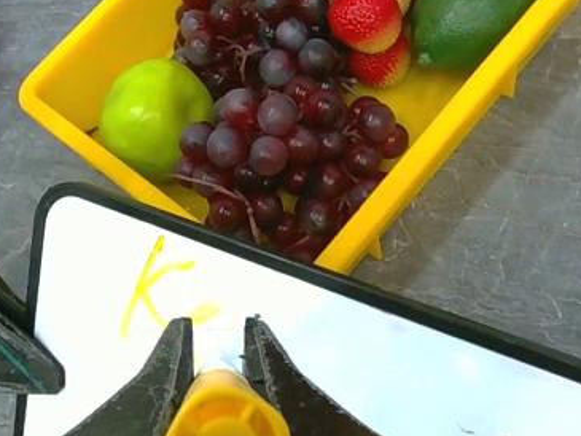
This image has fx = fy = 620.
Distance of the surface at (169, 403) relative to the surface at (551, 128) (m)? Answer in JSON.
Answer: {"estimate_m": 0.339}
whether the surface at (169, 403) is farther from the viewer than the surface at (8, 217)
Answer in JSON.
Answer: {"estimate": false}
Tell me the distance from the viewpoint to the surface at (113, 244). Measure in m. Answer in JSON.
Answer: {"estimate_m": 0.232}
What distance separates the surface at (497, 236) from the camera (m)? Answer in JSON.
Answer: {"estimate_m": 0.353}
